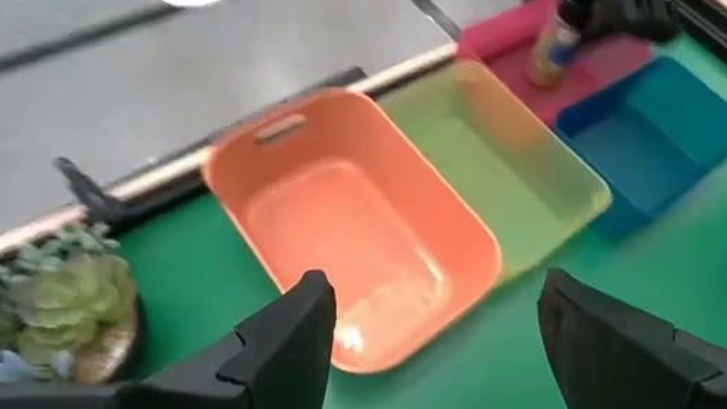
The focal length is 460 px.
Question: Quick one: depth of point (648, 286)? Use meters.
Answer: 0.40 m

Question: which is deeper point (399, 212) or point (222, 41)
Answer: point (222, 41)

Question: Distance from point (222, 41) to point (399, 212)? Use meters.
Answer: 1.49 m

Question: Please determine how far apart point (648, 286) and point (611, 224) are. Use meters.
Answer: 0.07 m

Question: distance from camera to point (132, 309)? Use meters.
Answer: 0.30 m

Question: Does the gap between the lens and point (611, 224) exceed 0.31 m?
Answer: yes

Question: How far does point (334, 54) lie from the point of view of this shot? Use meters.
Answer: 1.68 m

